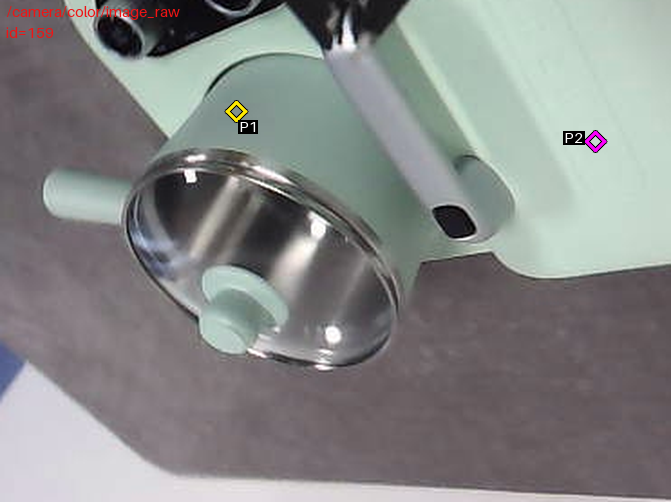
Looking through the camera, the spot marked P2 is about 0.358 m away.
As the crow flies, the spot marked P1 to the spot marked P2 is 0.172 m.
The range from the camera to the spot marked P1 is 0.405 m.
